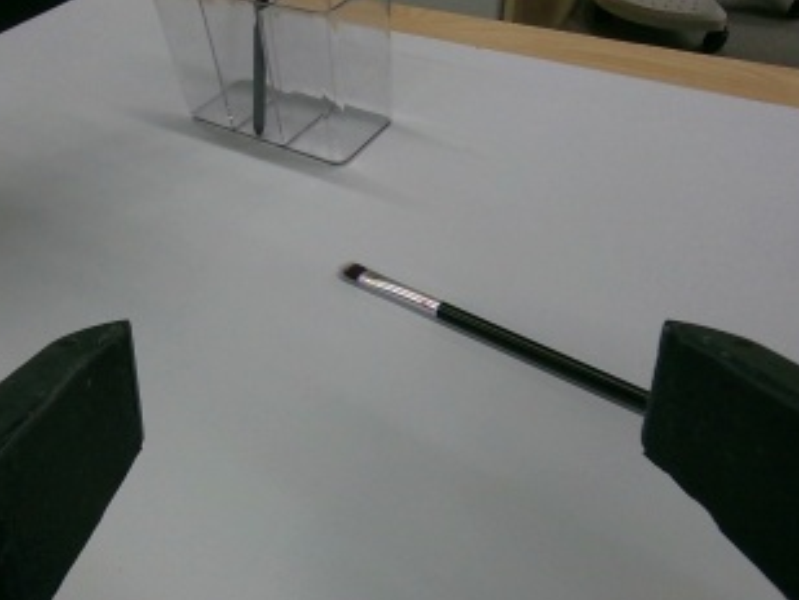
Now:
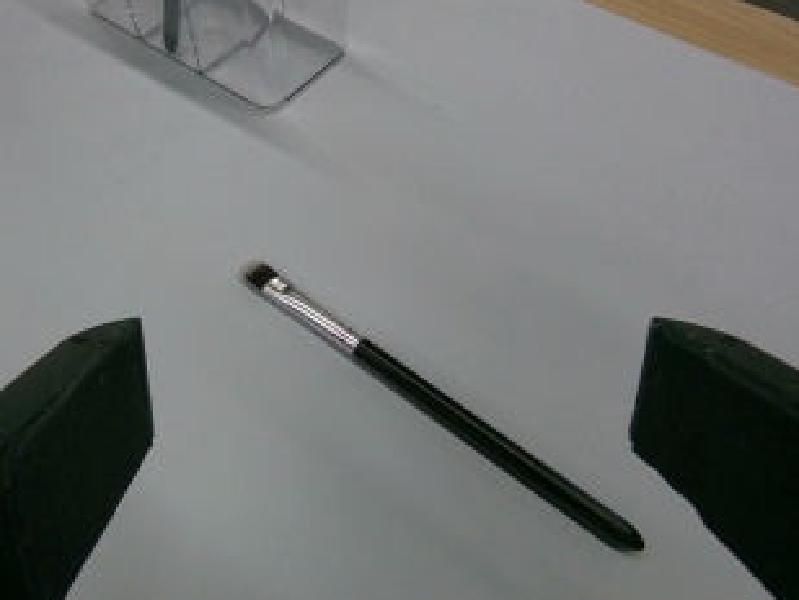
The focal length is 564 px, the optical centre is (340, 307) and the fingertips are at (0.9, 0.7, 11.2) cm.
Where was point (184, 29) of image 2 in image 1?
[269, 119]
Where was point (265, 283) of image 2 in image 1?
[358, 275]
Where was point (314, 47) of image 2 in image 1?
[367, 120]
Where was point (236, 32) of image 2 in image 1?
[307, 117]
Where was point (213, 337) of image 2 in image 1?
[322, 316]
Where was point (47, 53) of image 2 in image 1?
[165, 147]
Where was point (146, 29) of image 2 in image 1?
[238, 123]
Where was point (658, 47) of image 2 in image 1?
[640, 90]
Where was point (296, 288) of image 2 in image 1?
[383, 276]
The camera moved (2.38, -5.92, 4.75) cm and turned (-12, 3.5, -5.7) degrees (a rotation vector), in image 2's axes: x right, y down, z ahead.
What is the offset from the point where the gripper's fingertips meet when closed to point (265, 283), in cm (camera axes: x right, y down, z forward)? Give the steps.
In image 1: (358, 275)
Lens distortion: small
Corrected for the turn = (358, 275) rotated by (12, -3.5, 5.7) degrees = (333, 154)
Parallax in y = 154 − 283 = -129 px
Pixels from centre = 154 − 307 = -153 px
Depth = (focal length × move down − pixels from centre × move ahead) / parallax = (564 × (-5.92) − (-153) × 4.75) / (-129) = (-3338.88 − (-726.75)) / (-129) = -2612.13 / (-129) = 20.2 cm
Right of the camera = (x − centre x) × depth / focal length = (265 − 340) × 20.2 / 564 = -2.7 cm
Down from the camera = (y − centre y) × depth / focal length = (283 − 307) × 20.2 / 564 = -0.9 cm
Offset = (right, down, depth) − fingertips = (-2.7, -0.9, 20.2) − (0.9, 0.7, 11.2) = (-3.6, -1.6, 9.0) cm
Is that point where the fingertips would close? no
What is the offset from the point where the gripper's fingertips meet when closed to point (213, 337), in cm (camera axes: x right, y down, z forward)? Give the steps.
In image 1: (322, 316)
Lens distortion: small
Corrected for the turn = (322, 316) rotated by (12, -3.5, 5.7) degrees = (292, 193)
Parallax in y = 193 − 337 = -144 px
Pixels from centre = 193 − 307 = -114 px
Depth = (focal length × move down − pixels from centre × move ahead) / parallax = (564 × (-5.92) − (-114) × 4.75) / (-144) = (-3338.88 − (-541.5)) / (-144) = -2797.38 / (-144) = 19.4 cm
Right of the camera = (x − centre x) × depth / focal length = (213 − 340) × 19.4 / 564 = -4.4 cm
Down from the camera = (y − centre y) × depth / focal length = (337 − 307) × 19.4 / 564 = 1.0 cm
Offset = (right, down, depth) − fingertips = (-4.4, 1.0, 19.4) − (0.9, 0.7, 11.2) = (-5.3, 0.3, 8.2) cm
Is that point where the fingertips would close? no
